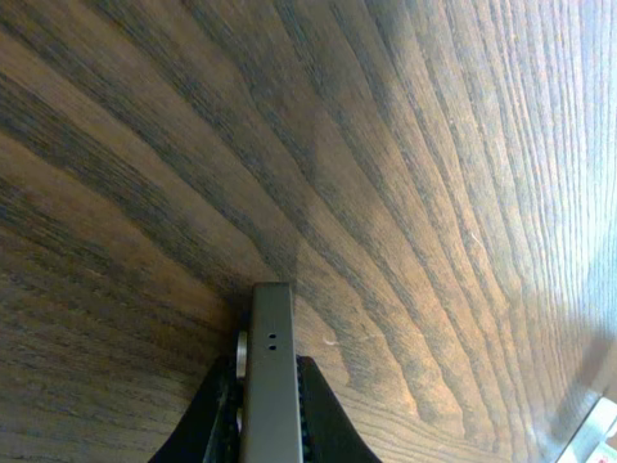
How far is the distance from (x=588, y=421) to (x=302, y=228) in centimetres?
72.2

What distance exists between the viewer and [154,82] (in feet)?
0.215

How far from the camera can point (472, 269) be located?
17.3cm

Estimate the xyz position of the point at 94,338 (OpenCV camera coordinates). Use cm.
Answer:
(-4.1, 2.0, 7.6)

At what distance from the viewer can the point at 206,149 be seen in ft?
0.250

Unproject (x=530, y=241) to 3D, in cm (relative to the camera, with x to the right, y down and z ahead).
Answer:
(10.3, 0.5, 20.2)

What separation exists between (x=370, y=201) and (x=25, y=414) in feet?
0.296

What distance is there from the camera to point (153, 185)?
7.2 centimetres

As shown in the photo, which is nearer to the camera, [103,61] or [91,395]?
[103,61]

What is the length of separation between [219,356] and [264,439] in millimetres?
37

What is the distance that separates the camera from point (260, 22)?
73 millimetres

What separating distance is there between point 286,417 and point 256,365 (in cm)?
1.2

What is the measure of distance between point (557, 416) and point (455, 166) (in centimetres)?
46.0

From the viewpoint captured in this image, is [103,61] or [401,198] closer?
[103,61]

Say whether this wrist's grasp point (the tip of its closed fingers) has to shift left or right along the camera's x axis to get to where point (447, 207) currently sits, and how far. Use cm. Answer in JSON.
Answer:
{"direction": "right", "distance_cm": 5.4}

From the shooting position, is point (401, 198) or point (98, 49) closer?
point (98, 49)

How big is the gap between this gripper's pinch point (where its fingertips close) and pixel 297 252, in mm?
30

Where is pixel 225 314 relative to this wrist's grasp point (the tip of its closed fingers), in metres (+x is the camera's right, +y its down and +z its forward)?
(-0.011, -0.015, 0.000)

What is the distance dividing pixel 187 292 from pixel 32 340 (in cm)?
2.9

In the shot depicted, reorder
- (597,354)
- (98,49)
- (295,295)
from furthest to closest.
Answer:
(597,354), (295,295), (98,49)

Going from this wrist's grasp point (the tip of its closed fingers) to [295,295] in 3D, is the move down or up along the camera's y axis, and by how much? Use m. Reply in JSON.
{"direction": "up", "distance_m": 0.017}

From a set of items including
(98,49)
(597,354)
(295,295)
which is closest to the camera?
(98,49)

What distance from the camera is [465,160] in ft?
0.447

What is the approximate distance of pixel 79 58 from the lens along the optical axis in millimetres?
57

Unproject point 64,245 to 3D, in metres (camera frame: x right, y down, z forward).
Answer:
(-0.040, 0.002, 0.066)

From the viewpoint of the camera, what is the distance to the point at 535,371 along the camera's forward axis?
318 millimetres

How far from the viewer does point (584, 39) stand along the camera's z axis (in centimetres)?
15.5
